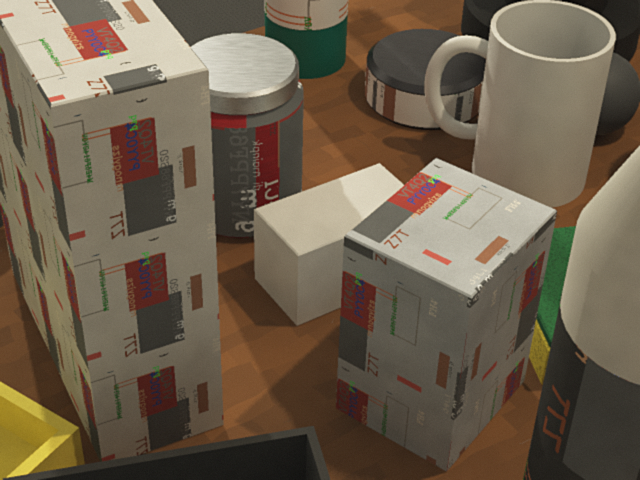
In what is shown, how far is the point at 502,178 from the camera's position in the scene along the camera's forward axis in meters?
0.730

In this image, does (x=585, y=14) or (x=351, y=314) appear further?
(x=585, y=14)

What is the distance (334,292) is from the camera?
65.0 cm

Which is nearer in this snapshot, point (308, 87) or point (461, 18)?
point (308, 87)

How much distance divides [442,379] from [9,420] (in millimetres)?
213

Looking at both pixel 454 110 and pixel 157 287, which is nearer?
pixel 157 287

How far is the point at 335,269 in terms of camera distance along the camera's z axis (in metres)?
0.639

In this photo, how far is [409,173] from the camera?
2.498ft

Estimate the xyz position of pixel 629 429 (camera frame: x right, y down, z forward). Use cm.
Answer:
(11.3, 6.9, 42.8)

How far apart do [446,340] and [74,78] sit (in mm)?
198

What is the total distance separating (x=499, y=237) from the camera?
0.529 metres

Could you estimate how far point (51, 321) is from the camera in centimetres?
58.9

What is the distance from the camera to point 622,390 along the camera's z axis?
0.419 meters

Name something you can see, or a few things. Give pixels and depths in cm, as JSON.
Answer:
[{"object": "box", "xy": [114, 213], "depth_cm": 47.9}]

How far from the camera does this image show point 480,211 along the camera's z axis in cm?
54.4

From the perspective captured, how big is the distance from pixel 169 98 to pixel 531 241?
181 mm

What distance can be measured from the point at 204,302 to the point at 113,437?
3.30 inches

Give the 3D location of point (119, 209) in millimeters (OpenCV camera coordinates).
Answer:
(-82, -12, 479)
